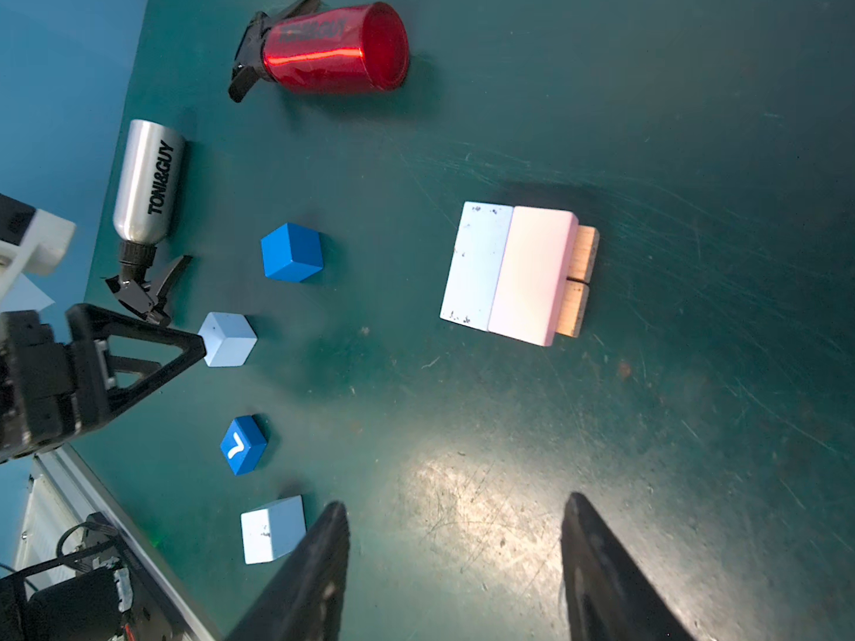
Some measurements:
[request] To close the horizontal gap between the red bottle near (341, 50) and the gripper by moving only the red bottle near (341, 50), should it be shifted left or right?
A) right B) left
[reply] A
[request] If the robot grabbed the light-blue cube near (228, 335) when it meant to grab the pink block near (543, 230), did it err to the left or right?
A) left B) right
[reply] A
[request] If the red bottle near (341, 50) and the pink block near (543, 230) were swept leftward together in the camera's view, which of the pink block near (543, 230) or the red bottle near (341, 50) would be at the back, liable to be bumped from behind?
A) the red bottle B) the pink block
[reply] B
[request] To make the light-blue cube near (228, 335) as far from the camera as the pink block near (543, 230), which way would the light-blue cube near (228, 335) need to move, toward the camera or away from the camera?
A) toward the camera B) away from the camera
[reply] A
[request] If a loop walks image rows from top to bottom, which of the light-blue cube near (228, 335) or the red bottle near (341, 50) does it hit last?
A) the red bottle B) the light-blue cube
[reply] B
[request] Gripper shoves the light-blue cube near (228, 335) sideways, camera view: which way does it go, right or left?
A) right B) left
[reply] B
